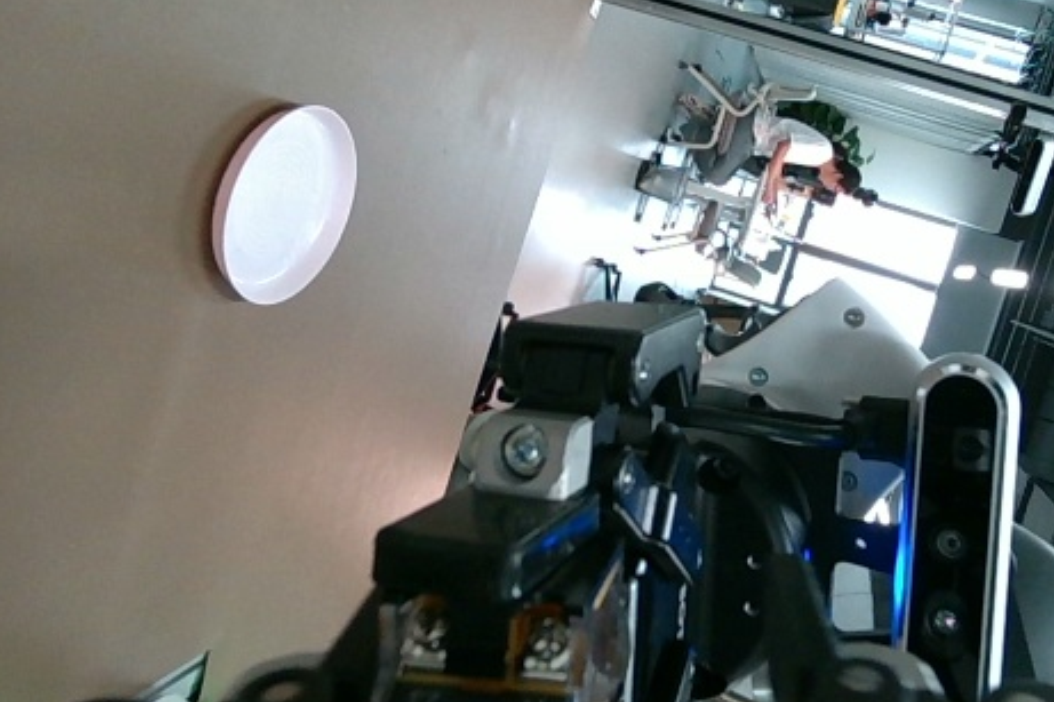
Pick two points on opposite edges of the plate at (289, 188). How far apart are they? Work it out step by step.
Real size: about 18.3 cm
Opposite edges: (251, 300), (315, 107)
Apparent size = sqrt((315 - 251)^2 + (300 - 107)^2) = 203 px
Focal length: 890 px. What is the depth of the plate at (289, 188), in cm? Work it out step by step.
Distance from the camera = focal length * real size / apparent size = 890 * 18.3 / 203 = 80.2 cm
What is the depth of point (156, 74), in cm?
61.7
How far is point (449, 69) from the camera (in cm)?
105.6
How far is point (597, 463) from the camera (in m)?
0.149
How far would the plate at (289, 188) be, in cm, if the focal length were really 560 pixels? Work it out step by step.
Distance from the camera = focal length * real size / apparent size = 560 * 18.3 / 203 = 50.5 cm
